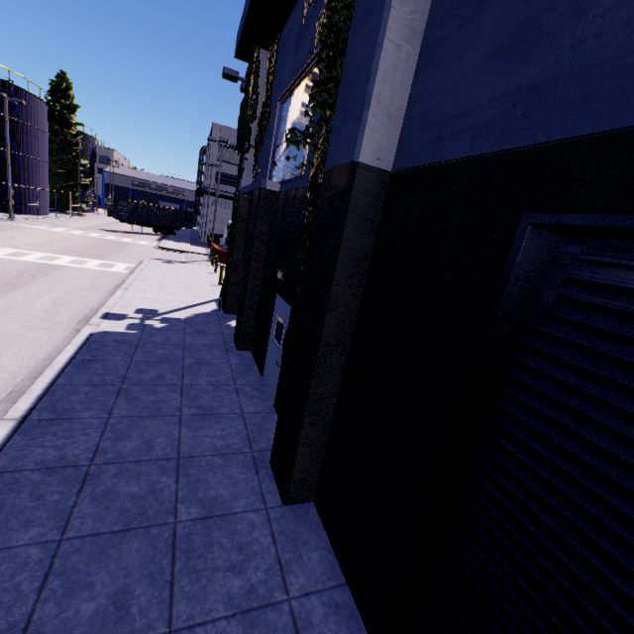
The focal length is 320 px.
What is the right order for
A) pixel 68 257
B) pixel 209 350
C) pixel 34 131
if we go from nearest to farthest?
pixel 209 350 → pixel 68 257 → pixel 34 131

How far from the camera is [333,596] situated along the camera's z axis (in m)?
3.77

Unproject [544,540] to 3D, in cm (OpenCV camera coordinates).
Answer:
(157, 154, 219)

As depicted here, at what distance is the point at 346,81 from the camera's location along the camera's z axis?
4027 mm

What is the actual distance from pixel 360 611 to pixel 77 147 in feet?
201

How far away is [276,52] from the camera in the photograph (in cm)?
1018

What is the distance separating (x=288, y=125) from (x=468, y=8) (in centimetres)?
682

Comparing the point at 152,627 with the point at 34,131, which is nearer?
the point at 152,627

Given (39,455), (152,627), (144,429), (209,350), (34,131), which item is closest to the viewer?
(152,627)

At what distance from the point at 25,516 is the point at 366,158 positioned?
19.8ft

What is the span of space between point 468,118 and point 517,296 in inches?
66.1

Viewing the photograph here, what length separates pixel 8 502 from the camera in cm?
409

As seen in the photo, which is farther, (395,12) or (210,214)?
(210,214)

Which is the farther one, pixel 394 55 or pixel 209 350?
pixel 209 350

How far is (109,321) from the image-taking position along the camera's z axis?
10430mm

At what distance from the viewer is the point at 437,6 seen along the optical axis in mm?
3297

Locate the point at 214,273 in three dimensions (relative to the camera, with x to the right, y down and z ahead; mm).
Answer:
(-7181, -3018, 22203)

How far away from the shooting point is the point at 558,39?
6.99 ft

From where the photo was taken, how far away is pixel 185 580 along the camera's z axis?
11.9ft

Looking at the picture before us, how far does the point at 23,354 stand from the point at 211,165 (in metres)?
38.3

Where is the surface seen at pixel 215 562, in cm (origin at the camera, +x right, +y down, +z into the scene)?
(-124, 300, 388)

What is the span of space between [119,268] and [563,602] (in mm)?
22306

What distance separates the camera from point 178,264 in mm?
23219
